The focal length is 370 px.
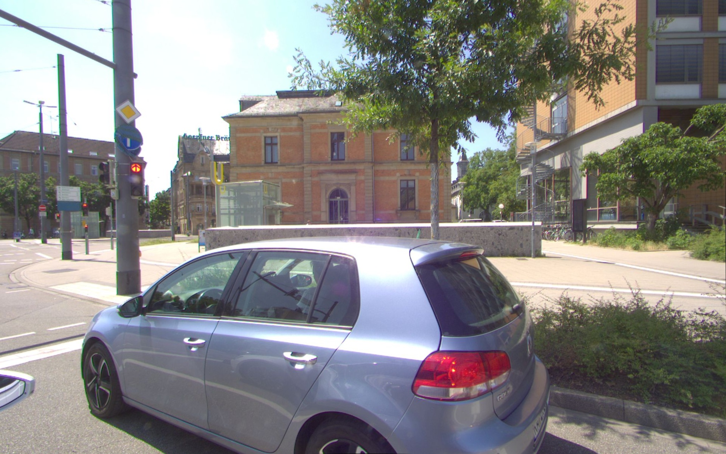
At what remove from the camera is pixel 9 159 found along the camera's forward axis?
67850mm

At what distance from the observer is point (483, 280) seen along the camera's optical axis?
8.37 feet

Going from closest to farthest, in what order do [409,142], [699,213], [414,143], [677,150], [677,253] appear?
[414,143], [409,142], [677,253], [677,150], [699,213]

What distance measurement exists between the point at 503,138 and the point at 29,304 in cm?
1003

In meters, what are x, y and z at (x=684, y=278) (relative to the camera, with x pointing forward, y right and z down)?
(9.46, 8.17, 1.08)

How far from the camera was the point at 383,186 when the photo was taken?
1310 inches

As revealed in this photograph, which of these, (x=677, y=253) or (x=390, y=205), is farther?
(x=390, y=205)

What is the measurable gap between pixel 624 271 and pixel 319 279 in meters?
10.7

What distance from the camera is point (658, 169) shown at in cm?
1724

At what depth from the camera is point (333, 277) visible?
10.1 feet

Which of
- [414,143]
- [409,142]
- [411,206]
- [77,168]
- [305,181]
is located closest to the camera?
[414,143]

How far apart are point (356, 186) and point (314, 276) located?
29738mm

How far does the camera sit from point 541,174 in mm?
28650

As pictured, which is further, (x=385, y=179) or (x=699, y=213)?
(x=385, y=179)

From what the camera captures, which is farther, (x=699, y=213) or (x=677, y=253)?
(x=699, y=213)

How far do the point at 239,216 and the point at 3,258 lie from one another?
484 inches

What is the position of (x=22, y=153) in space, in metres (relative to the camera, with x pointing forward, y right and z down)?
(68.94, -63.26, -14.44)

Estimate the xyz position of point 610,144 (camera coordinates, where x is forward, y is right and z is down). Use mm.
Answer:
(23497, 15671, -5438)

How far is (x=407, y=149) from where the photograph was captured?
16.3 ft

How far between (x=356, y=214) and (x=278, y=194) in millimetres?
7921

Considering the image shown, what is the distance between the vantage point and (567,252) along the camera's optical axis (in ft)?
57.5

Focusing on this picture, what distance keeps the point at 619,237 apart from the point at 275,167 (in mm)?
26348

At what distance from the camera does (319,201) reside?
1292 inches
